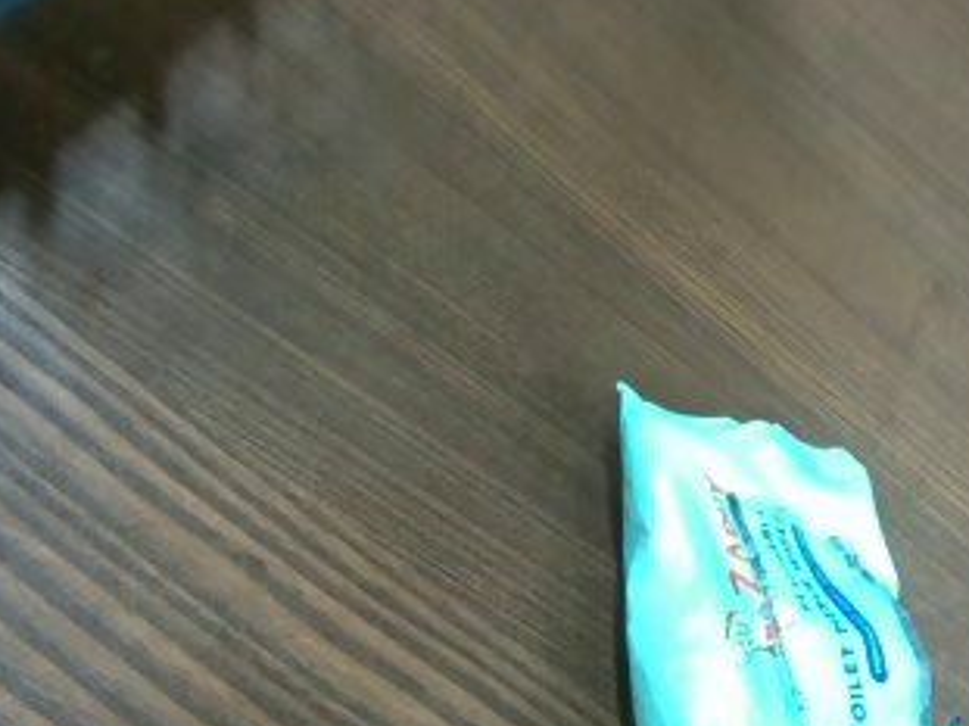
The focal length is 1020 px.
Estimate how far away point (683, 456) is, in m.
0.234
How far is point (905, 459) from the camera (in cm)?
32.0
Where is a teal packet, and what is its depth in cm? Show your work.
Position in the image: (780, 665)
Edge pixels: (629, 667), (910, 628)
Size in pixels = √((910 - 629)² + (667 - 628)²) = 284 px
Physical size ≈ 6.3 cm
Distance from the camera = focal length × physical size / size in pixels = 1020 × 6.3 / 284 = 22.6 cm
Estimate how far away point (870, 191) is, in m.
0.376
